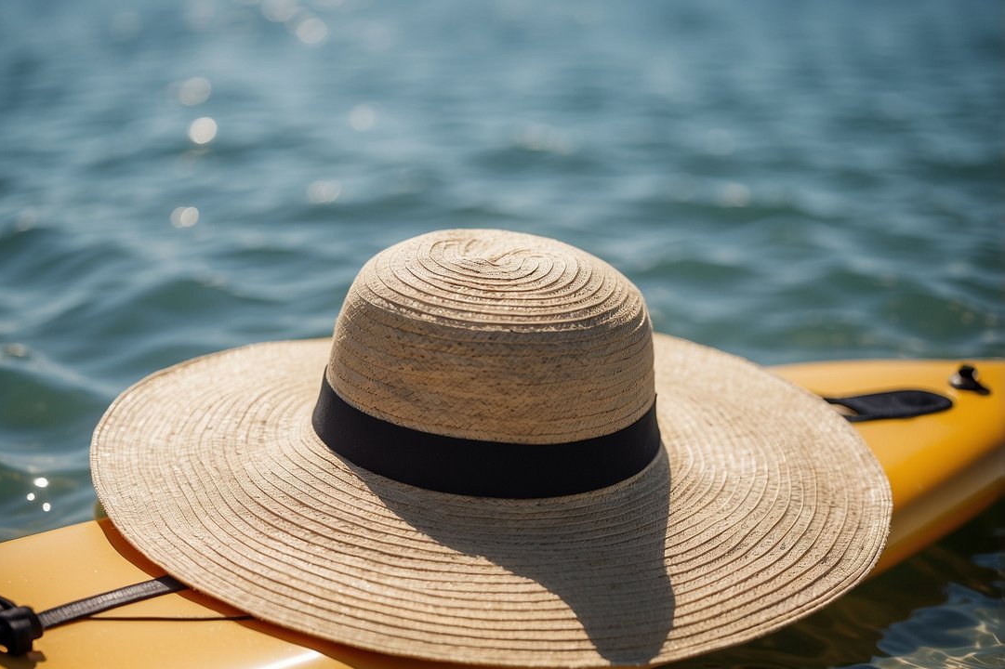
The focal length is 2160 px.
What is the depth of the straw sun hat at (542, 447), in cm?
103.5
